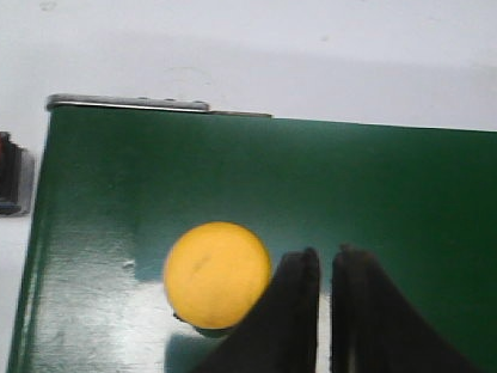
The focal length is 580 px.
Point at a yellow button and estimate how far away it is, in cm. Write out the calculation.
Location: (219, 264)
Edges: (181, 318), (247, 229)
Span in the image = √((247 − 181)² + (318 − 229)²) = 111 px
Physical span ≈ 4.0 cm
Depth = focal length × physical span ÷ span in the image = 580 × 4.0 ÷ 111 = 20.9 cm
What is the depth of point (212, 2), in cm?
40.2
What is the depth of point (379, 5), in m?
0.43
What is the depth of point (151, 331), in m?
0.27
